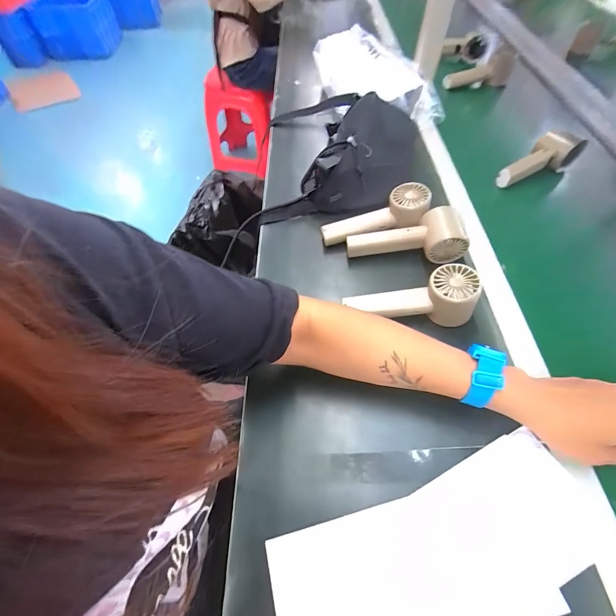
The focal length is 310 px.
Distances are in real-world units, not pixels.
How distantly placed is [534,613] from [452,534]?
0.070 m

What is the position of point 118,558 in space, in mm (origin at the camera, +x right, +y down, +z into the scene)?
(-100, 132, 162)

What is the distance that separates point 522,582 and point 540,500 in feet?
0.223

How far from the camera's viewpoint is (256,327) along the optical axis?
9.48 inches

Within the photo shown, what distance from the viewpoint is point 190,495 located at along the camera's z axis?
0.207 m

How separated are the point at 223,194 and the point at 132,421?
736 mm

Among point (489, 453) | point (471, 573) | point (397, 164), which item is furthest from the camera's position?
point (397, 164)

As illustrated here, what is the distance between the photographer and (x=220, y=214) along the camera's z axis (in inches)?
32.38

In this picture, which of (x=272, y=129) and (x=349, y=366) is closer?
(x=349, y=366)

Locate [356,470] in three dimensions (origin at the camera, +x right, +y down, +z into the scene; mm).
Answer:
(49, 163, 307)

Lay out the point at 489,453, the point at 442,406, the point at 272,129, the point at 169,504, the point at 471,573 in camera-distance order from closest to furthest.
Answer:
the point at 169,504
the point at 471,573
the point at 489,453
the point at 442,406
the point at 272,129

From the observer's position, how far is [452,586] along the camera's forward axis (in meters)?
0.254

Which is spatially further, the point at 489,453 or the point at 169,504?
the point at 489,453

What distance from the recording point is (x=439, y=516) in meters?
0.281

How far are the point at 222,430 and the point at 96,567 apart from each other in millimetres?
98

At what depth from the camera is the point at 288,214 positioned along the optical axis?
20.37 inches

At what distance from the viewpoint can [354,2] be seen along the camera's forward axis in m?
1.198

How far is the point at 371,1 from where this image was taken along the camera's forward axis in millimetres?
1150

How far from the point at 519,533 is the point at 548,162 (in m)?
0.555

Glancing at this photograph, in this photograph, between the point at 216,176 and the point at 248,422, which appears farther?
the point at 216,176

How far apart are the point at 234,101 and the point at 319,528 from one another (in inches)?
63.21

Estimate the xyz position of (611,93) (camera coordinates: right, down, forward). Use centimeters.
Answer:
(99.2, -70.1, 100.6)

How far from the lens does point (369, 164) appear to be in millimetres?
606
